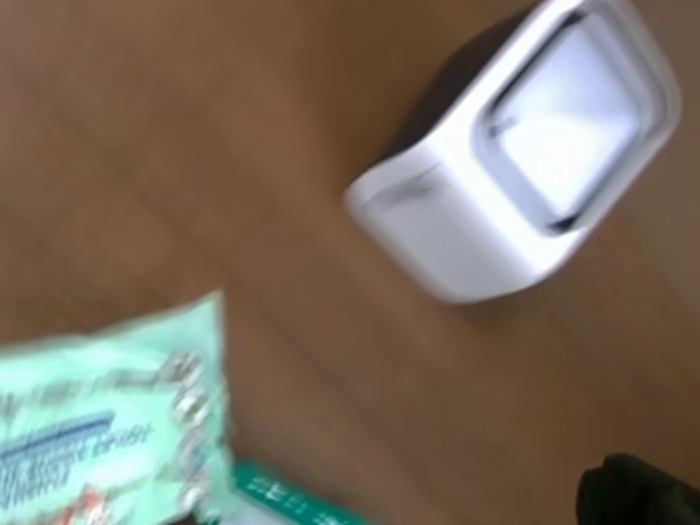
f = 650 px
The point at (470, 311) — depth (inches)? 14.0
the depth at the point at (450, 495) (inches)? 13.0
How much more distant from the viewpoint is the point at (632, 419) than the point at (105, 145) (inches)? 7.5
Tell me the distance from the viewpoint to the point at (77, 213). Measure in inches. 9.2
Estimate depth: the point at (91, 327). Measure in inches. 9.2
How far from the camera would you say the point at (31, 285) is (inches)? 8.7
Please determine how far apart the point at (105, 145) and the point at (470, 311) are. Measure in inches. 8.1
